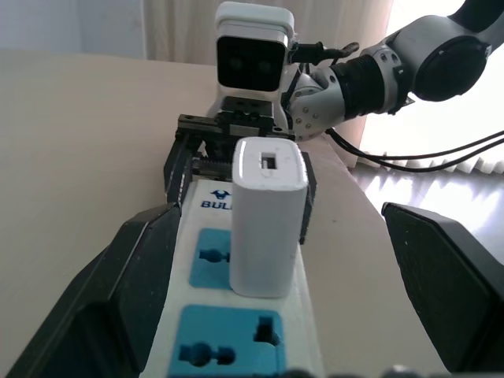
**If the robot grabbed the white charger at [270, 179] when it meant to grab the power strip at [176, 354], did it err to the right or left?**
Right.

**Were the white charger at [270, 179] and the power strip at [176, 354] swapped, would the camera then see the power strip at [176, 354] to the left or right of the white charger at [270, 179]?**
Right.

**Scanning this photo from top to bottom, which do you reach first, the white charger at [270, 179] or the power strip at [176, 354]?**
The white charger.

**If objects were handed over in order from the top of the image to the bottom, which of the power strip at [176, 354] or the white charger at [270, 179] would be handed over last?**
The power strip.

